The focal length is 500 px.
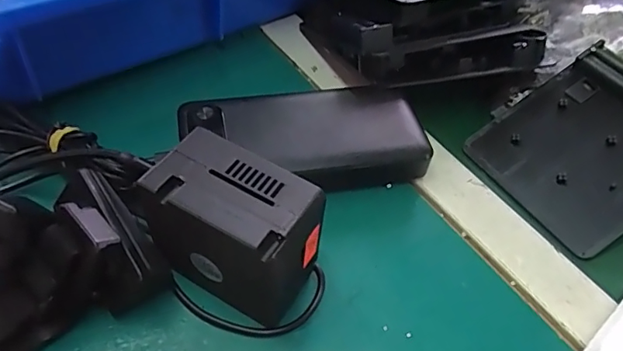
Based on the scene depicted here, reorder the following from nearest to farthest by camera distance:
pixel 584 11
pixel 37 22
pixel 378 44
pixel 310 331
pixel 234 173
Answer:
1. pixel 234 173
2. pixel 310 331
3. pixel 37 22
4. pixel 378 44
5. pixel 584 11

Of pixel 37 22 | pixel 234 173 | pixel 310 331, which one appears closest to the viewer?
pixel 234 173

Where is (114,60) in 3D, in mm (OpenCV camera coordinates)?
(-138, -81, 355)

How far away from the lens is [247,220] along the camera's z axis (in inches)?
8.35

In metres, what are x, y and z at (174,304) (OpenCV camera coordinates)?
(-0.072, 0.068, 0.263)

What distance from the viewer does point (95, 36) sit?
1.059 ft

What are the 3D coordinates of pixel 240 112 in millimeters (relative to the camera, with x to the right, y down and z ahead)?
(-47, -41, 329)

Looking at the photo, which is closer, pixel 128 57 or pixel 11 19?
pixel 11 19

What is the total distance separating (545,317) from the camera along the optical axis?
274 mm

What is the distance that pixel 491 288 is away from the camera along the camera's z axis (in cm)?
28.6

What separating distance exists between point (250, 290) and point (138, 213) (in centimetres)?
7.4

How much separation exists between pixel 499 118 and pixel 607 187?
8.5 centimetres

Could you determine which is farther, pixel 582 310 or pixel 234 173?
pixel 582 310

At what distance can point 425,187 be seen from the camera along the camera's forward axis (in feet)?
1.078

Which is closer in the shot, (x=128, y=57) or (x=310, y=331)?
(x=310, y=331)

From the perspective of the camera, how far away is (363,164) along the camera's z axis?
31.0 centimetres

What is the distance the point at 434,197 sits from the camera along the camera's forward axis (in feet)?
1.065

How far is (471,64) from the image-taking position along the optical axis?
1.194ft

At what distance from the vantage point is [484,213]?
316 mm

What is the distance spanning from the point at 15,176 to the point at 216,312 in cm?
14.5

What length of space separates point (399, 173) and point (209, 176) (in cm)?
14.0

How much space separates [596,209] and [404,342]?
15.7 cm

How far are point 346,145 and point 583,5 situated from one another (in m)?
0.256
